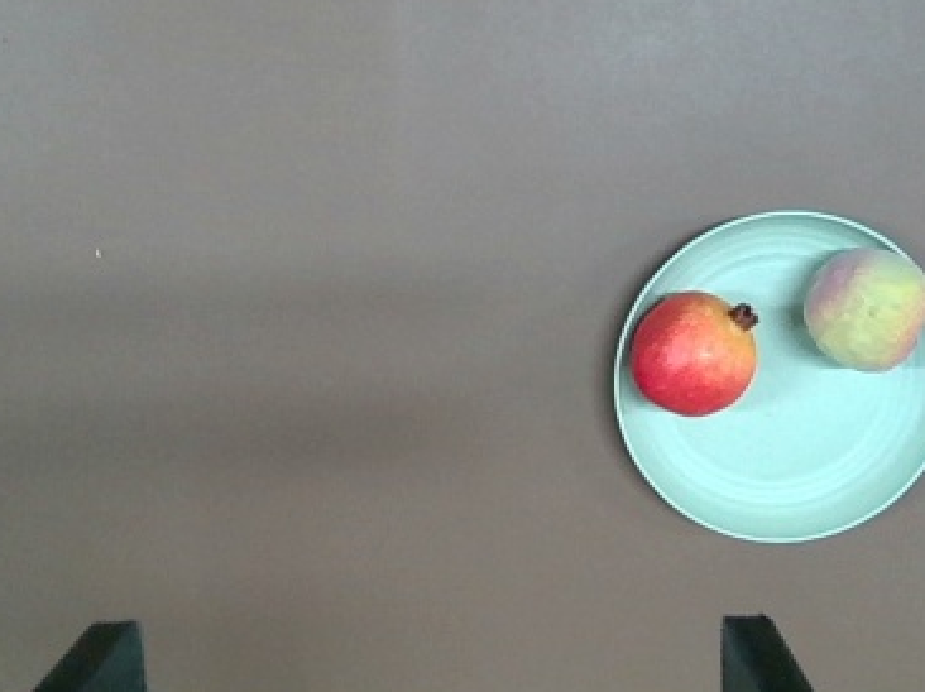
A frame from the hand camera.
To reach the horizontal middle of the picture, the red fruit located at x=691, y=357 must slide left.
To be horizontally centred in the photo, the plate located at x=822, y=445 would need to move left.
